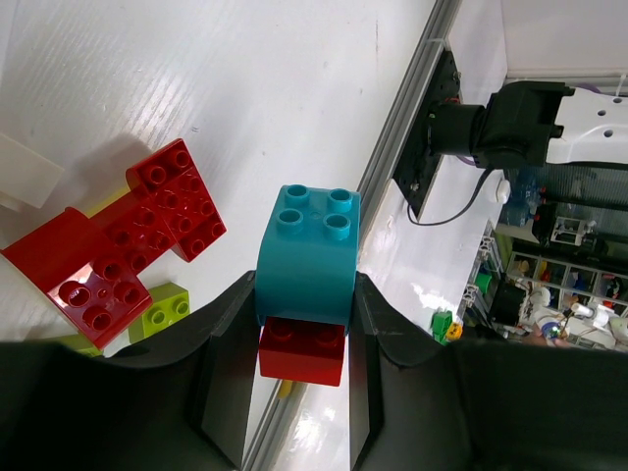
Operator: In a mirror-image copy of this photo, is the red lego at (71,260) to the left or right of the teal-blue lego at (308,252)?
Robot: right
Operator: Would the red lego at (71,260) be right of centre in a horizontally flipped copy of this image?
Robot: yes
